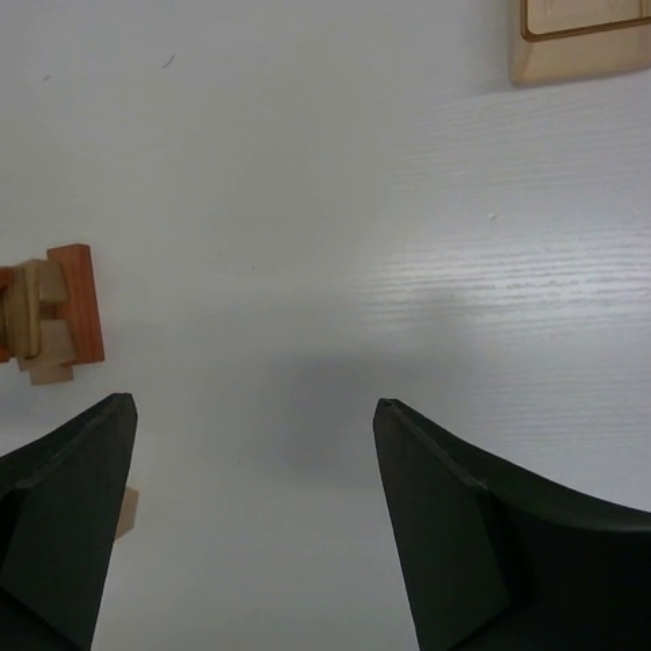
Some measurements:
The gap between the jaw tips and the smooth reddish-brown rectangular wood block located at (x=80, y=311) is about 0.28 meters.
